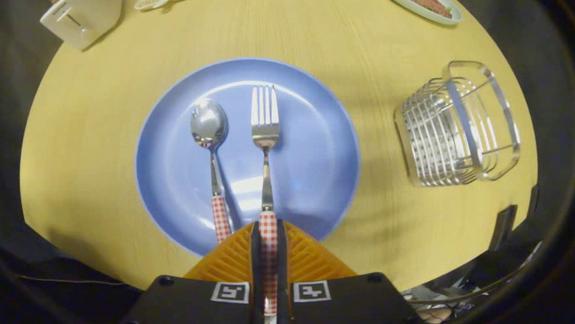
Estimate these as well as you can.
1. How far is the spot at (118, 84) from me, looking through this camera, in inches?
~8.6in
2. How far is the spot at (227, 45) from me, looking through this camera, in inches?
~8.9in
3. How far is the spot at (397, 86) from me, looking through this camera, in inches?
~8.7in
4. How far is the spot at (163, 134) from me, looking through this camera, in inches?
~7.7in
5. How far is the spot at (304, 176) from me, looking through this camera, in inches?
~7.7in
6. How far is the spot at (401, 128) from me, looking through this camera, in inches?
~7.7in
